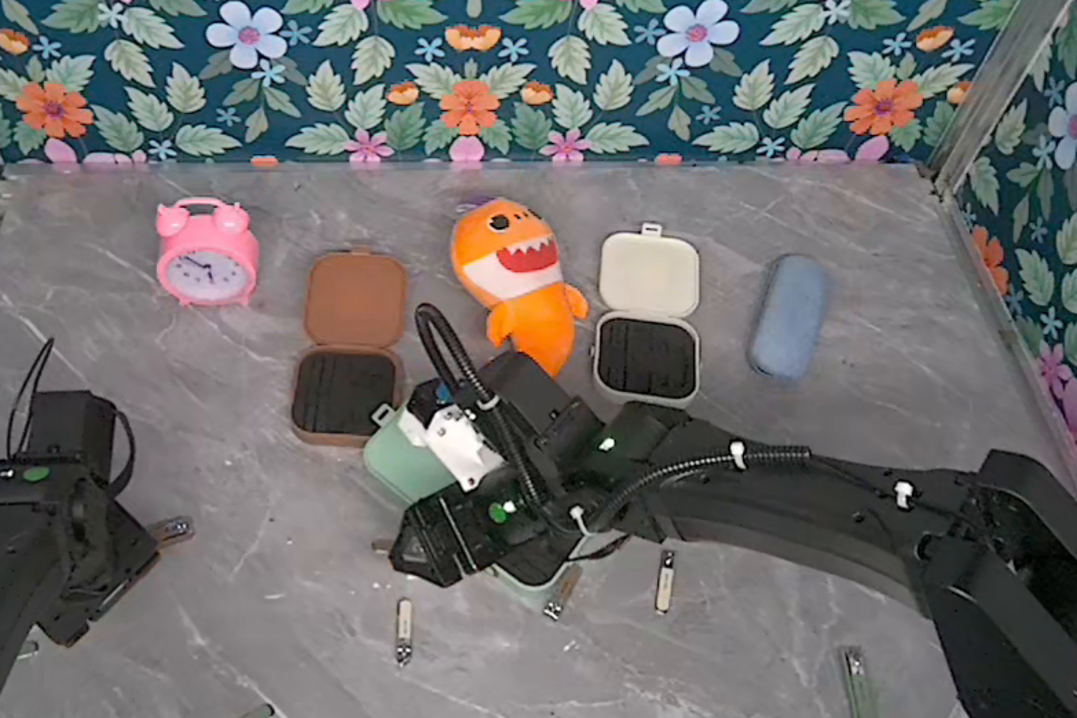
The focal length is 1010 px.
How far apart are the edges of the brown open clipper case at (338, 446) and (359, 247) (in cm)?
22.4
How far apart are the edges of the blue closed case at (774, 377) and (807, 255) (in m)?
0.17
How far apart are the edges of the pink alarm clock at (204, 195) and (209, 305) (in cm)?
12.8
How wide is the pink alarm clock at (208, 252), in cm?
10.3
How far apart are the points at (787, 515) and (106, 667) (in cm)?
60.0
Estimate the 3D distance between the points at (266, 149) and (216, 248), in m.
0.24
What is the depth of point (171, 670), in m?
0.86
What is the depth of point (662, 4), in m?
1.09
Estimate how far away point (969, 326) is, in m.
1.09
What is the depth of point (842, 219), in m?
1.19
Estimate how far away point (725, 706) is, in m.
0.84
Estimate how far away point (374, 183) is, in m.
1.22
